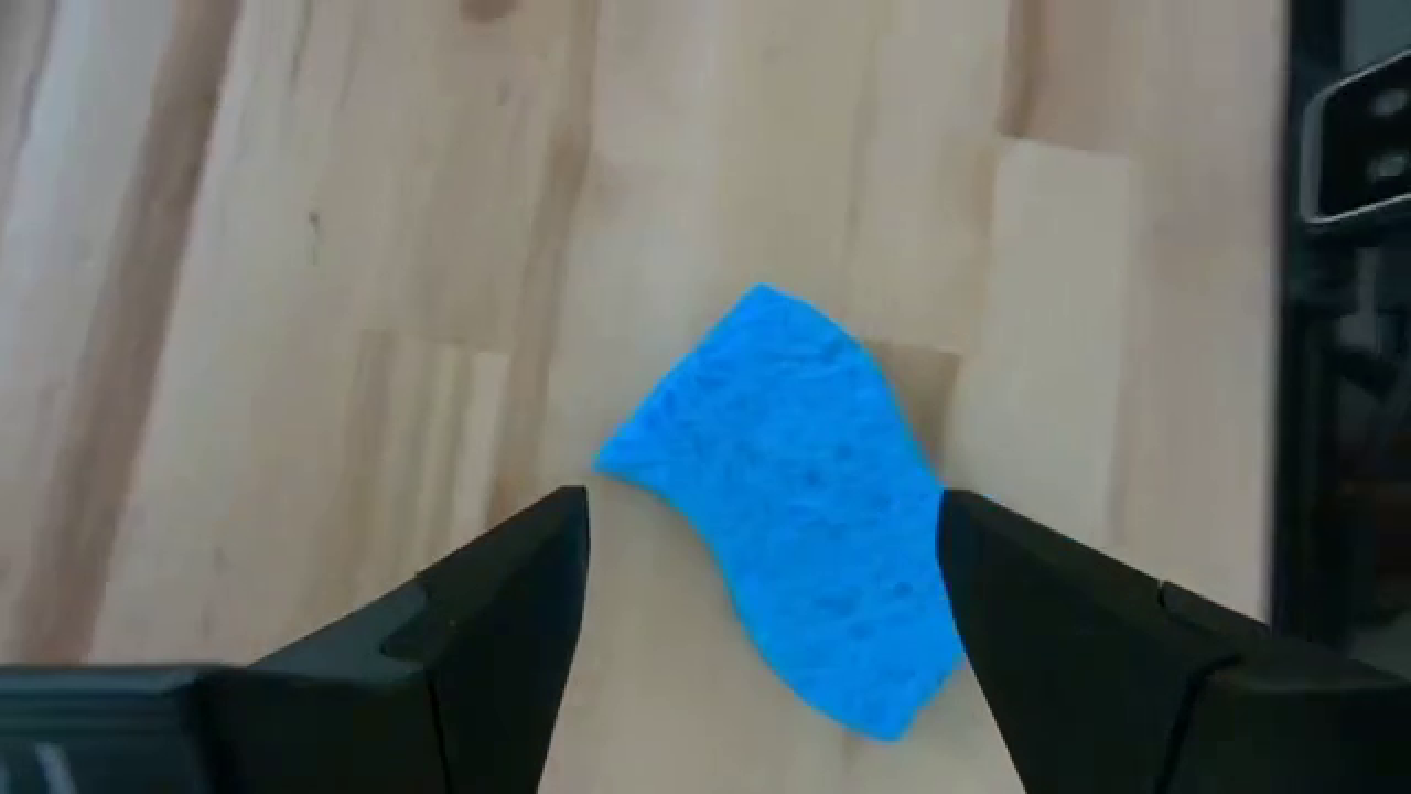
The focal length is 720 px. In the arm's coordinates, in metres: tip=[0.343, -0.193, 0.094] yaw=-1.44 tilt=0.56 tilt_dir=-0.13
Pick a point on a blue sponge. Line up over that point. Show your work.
Blue sponge: pixel (766, 440)
Spot straight below the gripper: (704, 534)
Error right in the image ≈ 0.015 m
Error up in the image ≈ 0.024 m
Image right, in the arm's axes = (cos(yaw), sin(yaw)) = (cos(-1.44), sin(-1.44)) = (0.130, -0.991)
Image up, in the arm's axes = (-sin(yaw), cos(yaw)) = (0.991, 0.130)
Move = error right · image right + error up · image up = 0.015 · (0.130, -0.991) + 0.024 · (0.991, 0.130) = (0.026, -0.012) m
Goal = tip + move = (0.343, -0.193) + (0.026, -0.012) = (0.369, -0.205) m
Distance to move = √(0.026² + (-0.012)²) = 0.029 m
Lined up before the move (within 0.02 m)? 0.029 ≥ 0.02, so no
